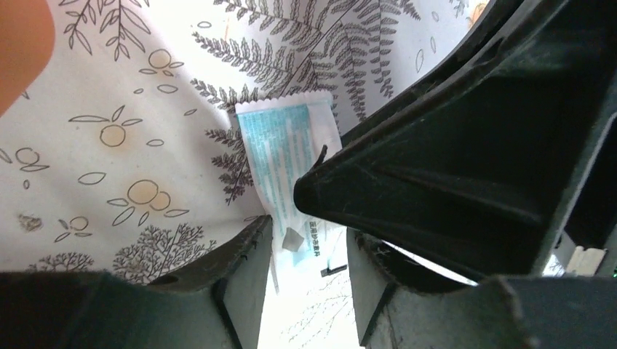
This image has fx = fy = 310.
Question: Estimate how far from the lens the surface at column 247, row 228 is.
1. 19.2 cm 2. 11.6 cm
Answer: 2. 11.6 cm

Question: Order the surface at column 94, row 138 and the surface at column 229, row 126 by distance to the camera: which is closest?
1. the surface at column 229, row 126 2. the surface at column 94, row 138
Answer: 2. the surface at column 94, row 138

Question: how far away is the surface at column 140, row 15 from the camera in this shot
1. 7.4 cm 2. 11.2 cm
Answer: 2. 11.2 cm

